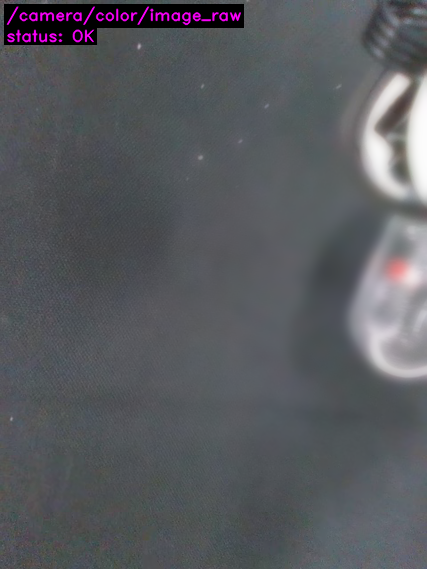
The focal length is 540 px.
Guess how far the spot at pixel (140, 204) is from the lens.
160mm
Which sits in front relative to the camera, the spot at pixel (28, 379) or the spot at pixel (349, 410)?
the spot at pixel (28, 379)
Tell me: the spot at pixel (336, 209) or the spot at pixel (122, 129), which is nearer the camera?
the spot at pixel (122, 129)
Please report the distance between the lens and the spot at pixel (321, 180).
178mm
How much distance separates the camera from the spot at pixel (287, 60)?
167mm
